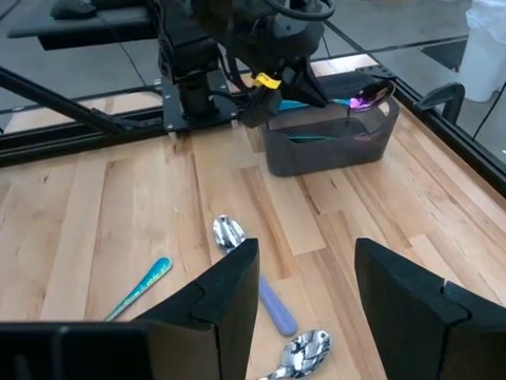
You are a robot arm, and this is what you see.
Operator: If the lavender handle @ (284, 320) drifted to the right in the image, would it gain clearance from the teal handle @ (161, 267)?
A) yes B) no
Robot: A
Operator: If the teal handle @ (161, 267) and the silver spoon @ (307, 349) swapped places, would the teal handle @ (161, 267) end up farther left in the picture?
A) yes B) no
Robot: B
